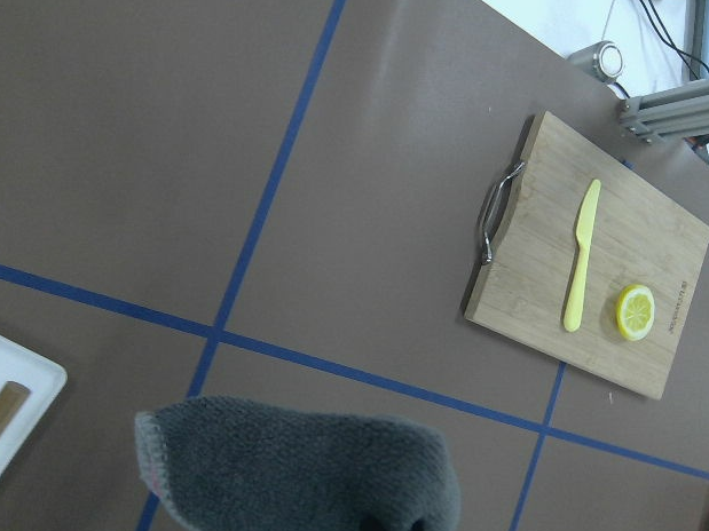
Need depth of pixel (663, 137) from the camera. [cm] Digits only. 63.7
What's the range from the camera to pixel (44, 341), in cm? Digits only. 39.5
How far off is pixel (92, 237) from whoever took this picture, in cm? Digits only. 40.4
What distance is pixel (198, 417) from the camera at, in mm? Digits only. 182
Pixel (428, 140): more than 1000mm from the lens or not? no
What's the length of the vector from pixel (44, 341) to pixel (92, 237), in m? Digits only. 0.085
